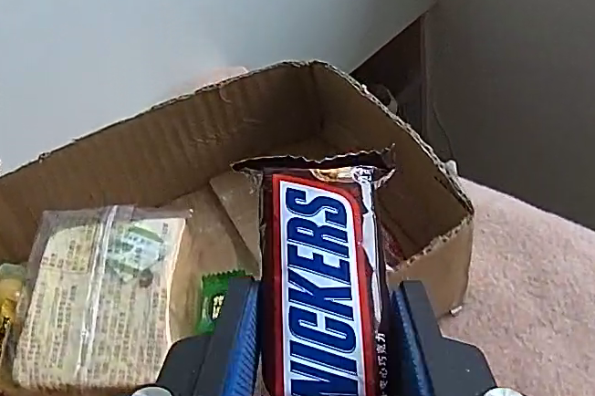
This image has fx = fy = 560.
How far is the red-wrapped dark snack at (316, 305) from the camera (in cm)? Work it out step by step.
True span ≈ 2.5 cm
Endpoints: (261, 306), (386, 305)
Span in the image = √((386 - 261)² + (306 - 305)²) = 125 px
Depth = focal length · true span / span in the image = 560 · 2.5 / 125 = 11.2 cm
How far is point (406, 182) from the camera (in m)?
0.285
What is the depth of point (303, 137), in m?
0.367
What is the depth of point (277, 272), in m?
0.111
